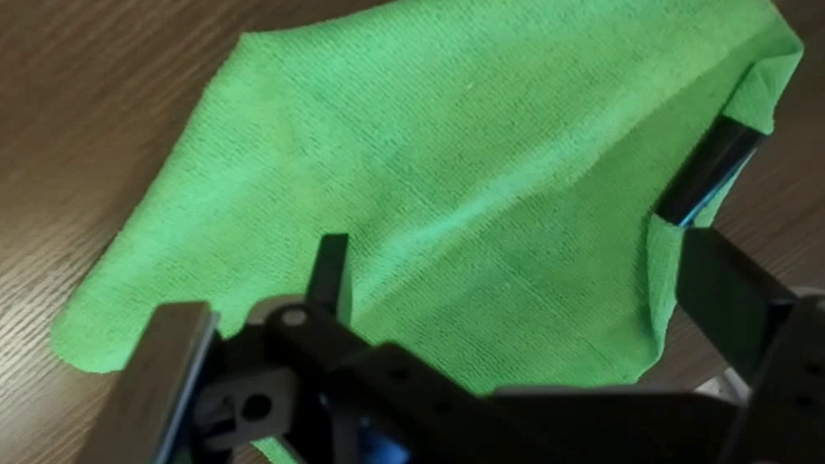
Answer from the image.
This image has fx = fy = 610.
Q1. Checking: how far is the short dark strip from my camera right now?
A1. Somewhere near 0.264 m.

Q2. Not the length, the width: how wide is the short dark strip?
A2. Roughly 0.019 m.

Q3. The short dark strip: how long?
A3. Maybe 0.052 m.

